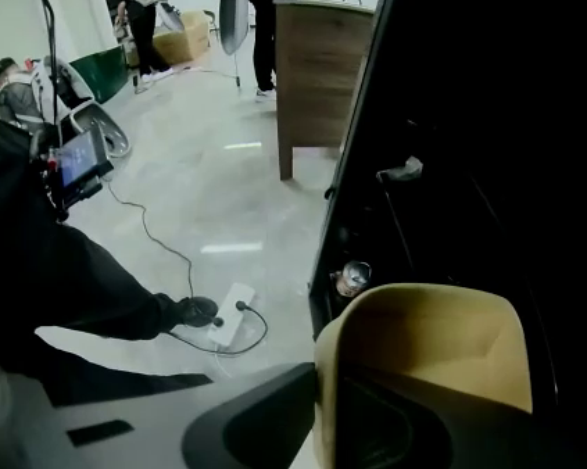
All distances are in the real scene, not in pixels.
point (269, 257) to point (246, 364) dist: 425 mm
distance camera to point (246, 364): 668 mm
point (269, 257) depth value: 877 mm
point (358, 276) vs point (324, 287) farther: point (324, 287)
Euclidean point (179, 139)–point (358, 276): 1456 mm
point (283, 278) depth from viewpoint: 832 mm
